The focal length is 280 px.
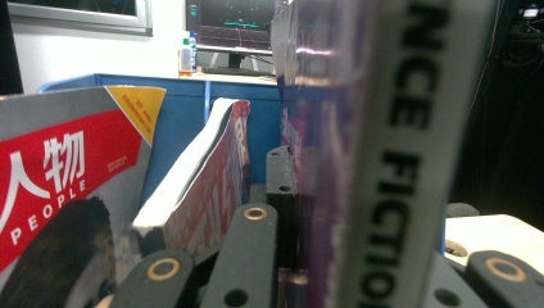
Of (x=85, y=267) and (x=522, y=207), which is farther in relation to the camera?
(x=522, y=207)

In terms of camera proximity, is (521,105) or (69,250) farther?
(521,105)

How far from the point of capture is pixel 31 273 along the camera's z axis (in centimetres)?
12.3

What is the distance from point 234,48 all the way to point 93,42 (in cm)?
78.1

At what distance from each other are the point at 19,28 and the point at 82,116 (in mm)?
1394

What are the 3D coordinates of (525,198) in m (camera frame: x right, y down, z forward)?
(1.215, 0.214, 1.329)

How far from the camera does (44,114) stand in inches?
4.91

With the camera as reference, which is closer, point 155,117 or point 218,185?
point 218,185

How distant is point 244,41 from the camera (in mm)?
1716

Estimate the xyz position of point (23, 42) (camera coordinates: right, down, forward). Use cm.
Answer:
(-100.7, -44.8, 111.8)

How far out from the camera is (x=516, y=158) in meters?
1.376

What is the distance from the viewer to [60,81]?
0.158 metres

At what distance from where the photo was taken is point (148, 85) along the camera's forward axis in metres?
0.216

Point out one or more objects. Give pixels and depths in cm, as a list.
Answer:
- People magazine (57, 186): 13.8 cm

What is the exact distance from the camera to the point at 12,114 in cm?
10.9

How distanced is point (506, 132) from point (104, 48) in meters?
1.969

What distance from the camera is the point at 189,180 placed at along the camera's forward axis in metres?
0.073

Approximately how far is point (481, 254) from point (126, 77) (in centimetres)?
23.4
